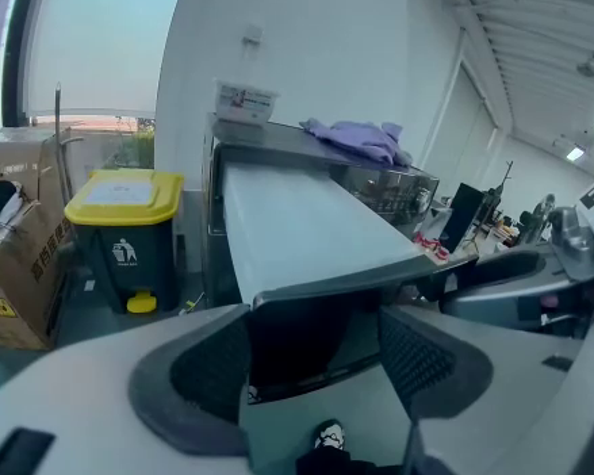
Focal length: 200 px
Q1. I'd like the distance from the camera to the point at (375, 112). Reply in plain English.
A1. The range from the camera to the point at (375, 112) is 121.1 centimetres.

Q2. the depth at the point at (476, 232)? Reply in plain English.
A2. The estimated depth of the point at (476, 232) from the camera is 302.0 centimetres.

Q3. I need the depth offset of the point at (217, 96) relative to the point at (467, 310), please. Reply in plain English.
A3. The front-to-back separation from the point at (467, 310) back to the point at (217, 96) is 25.7 centimetres.

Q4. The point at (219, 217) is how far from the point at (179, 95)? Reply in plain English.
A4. Measured in 3D, the distance from the point at (179, 95) to the point at (219, 217) is 80.0 centimetres.

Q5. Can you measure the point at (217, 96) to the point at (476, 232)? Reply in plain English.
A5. The segment joining the point at (217, 96) and the point at (476, 232) has a length of 441.7 centimetres.

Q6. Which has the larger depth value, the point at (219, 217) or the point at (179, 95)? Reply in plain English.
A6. In terms of distance to the camera, between the point at (219, 217) and the point at (179, 95) the larger belongs to the point at (179, 95).

